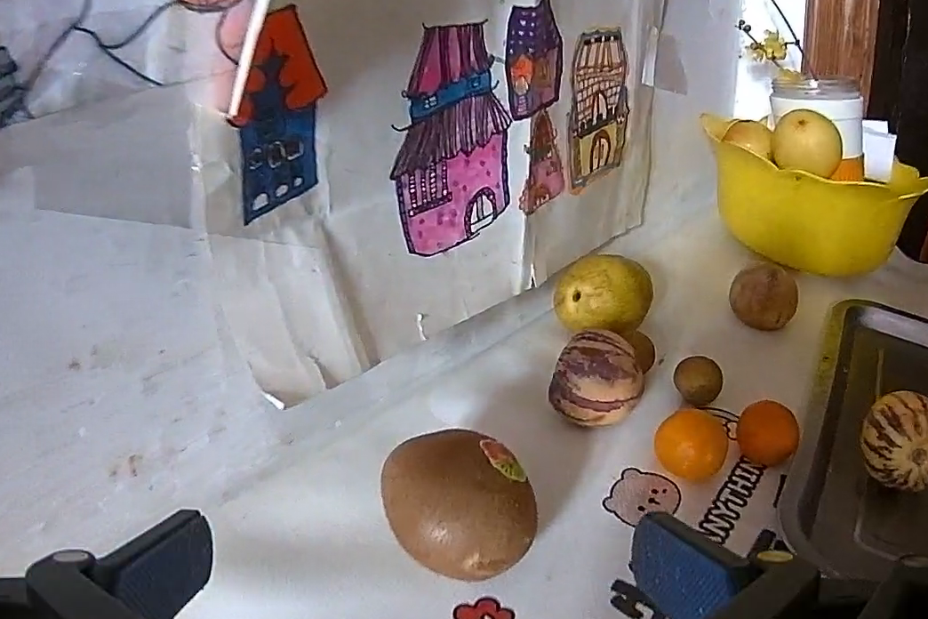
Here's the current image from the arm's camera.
From the lens, the kiwi at pixel 458,501 is about 23 centimetres away.
Between the purple-striped melon at pixel 596,384 and the kiwi at pixel 458,501, the distance is 11 centimetres.
The span of the purple-striped melon at pixel 596,384 from edge to edge is 4 centimetres.
Comparing the yellow bowl and the purple-striped melon at pixel 596,384, the more distant object is the yellow bowl.
Width-wise, the kiwi at pixel 458,501 comes in at 5 centimetres.
